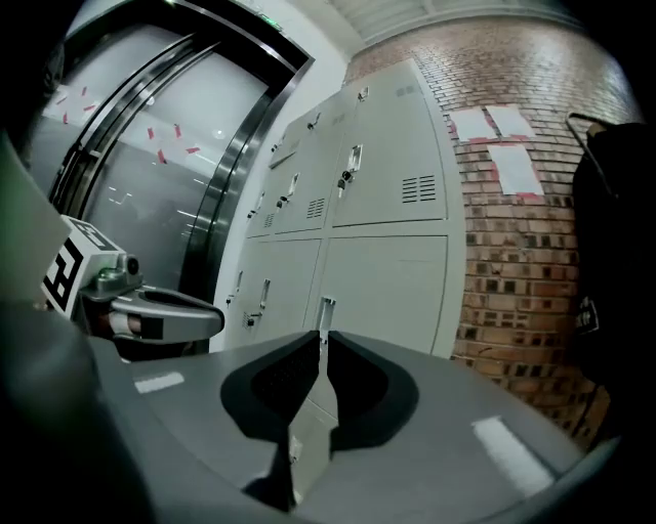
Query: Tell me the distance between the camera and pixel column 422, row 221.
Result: 10.3 inches
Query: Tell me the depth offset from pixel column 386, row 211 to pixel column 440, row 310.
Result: -4.1 inches
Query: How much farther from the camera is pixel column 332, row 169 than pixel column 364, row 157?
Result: 3.0 inches
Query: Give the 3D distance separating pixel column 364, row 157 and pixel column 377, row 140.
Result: 2.6 inches
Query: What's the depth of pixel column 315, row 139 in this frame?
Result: 23.3 inches
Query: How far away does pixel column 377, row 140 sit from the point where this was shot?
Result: 14.6 inches
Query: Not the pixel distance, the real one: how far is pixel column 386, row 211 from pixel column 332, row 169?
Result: 10.4 inches
